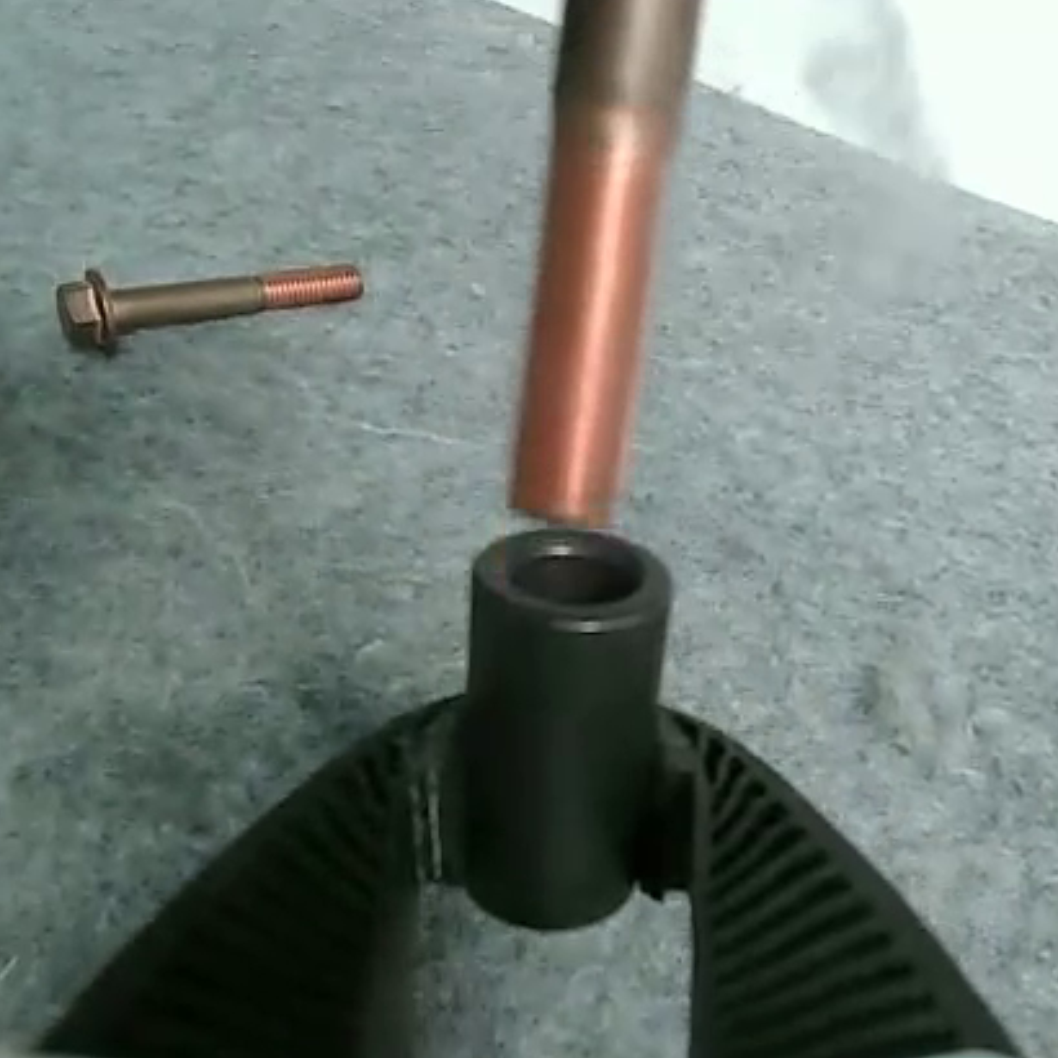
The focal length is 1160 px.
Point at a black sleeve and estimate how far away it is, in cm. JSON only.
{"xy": [566, 661], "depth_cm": 9.6}
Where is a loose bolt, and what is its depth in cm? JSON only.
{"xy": [199, 295], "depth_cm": 28.9}
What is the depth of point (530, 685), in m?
0.098
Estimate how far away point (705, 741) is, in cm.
11.7
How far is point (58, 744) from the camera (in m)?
0.207
